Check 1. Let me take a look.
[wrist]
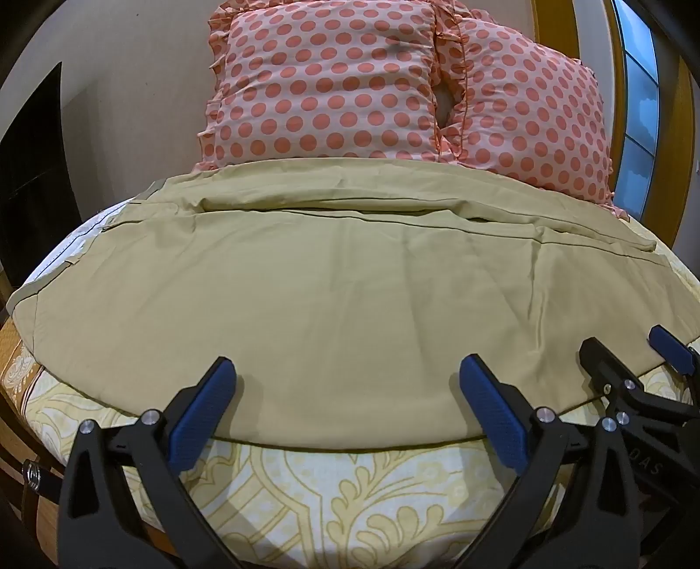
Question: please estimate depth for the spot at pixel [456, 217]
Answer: 24.5 centimetres

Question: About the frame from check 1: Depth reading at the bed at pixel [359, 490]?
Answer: 7.7 centimetres

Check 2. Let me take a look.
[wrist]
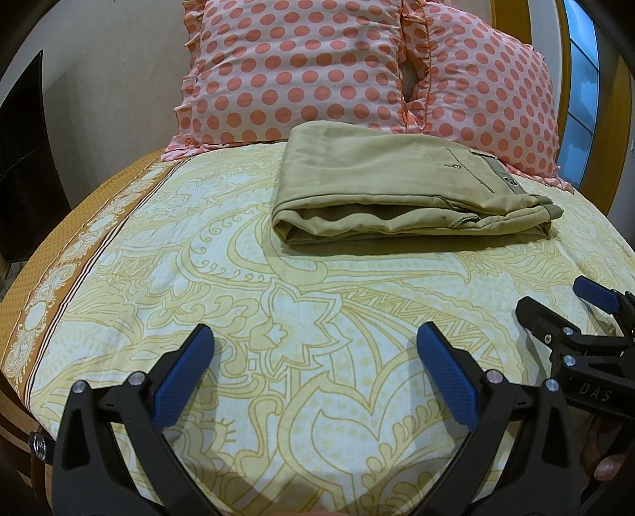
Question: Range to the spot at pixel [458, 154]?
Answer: 29.2 centimetres

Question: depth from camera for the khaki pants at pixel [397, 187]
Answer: 16.9 centimetres

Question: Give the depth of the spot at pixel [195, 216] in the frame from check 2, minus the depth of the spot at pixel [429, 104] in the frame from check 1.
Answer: -18.7 centimetres

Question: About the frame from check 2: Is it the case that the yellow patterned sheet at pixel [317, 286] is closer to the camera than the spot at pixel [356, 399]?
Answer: no

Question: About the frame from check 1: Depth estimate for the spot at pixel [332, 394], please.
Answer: 11.0 centimetres

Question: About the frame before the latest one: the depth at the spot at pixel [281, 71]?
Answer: 35.3 centimetres

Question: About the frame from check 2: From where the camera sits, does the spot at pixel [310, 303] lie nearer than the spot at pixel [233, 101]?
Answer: yes

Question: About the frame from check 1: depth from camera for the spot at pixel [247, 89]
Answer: 36.4 centimetres

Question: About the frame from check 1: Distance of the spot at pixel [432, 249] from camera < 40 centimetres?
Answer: yes

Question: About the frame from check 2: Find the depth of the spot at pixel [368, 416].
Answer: 8.7 centimetres

